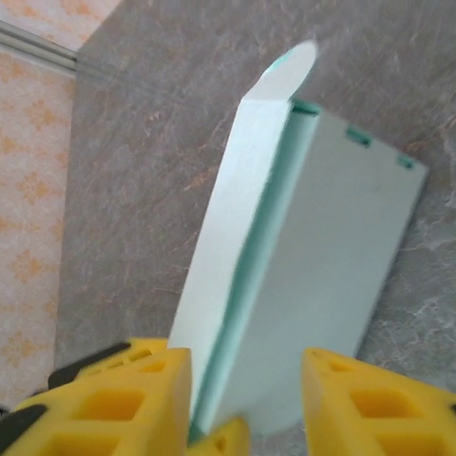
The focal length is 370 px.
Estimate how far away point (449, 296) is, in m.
0.19
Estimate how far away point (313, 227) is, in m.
0.15
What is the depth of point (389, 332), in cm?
21.0
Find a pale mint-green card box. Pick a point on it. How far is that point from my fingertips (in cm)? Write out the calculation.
Where the fingertips would meet: at (247, 364), depth ≈ 9.3 cm
Pale mint-green card box: at (313, 201), depth ≈ 14.2 cm
Forward = object depth − fingertip depth = 14.2 − 9.3 = 4.9 cm
Right of the fingertips ≈ 2.5 cm
Down from the fingertips ≈ -4.4 cm
Distance = √(forward² + right² + down²) = √(4.9² + 2.5² + (-4.4)²) = 7.0 cm
